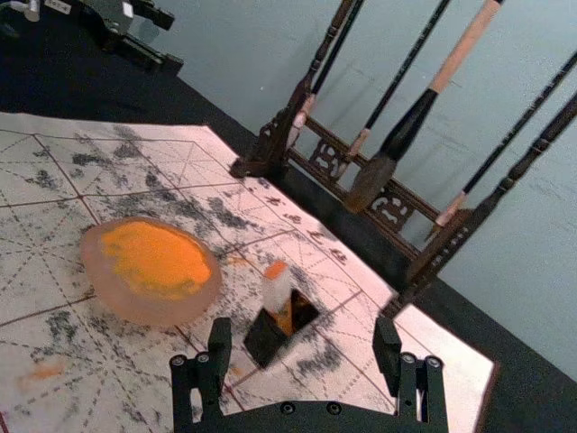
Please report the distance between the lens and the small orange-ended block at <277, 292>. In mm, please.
213 millimetres
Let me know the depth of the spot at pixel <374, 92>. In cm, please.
50.6 centimetres
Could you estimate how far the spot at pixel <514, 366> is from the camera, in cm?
38.2 centimetres
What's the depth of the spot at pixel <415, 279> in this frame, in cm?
36.3 centimetres
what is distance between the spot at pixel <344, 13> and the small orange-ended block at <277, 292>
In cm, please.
32.9 centimetres
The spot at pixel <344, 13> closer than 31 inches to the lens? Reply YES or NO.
YES
